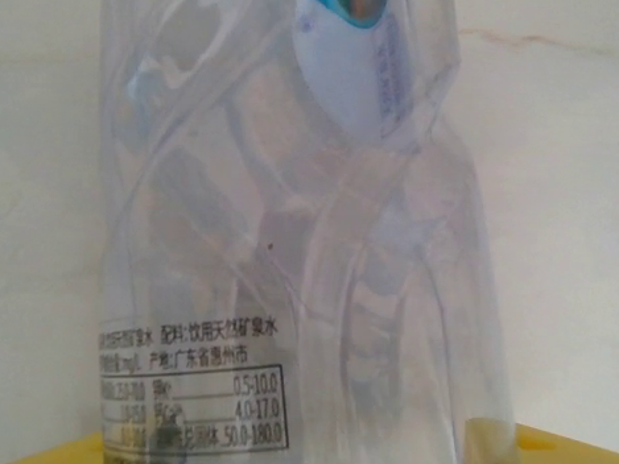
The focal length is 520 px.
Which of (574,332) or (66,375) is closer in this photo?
(66,375)

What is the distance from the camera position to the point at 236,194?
11.5cm

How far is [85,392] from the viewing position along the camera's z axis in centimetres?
10.4

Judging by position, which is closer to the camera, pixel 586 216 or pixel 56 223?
pixel 56 223

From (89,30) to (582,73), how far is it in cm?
12.5

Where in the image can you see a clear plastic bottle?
(291, 266)

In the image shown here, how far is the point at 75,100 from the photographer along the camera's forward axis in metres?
0.114

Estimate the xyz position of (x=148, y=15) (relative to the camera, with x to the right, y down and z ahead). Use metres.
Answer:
(-0.037, -0.050, 0.121)

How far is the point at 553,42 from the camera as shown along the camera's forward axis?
0.139 metres

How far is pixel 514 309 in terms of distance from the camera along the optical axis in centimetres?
12.3

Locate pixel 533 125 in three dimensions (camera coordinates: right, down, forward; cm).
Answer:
(5.8, -2.7, 13.3)

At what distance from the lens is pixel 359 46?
0.411 feet

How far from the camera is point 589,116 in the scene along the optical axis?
0.137m

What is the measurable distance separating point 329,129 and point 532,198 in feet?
0.178

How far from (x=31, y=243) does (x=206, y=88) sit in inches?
1.98

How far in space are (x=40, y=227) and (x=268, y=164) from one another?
5.0cm

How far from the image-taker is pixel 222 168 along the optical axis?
0.116 meters

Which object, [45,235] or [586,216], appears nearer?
[45,235]
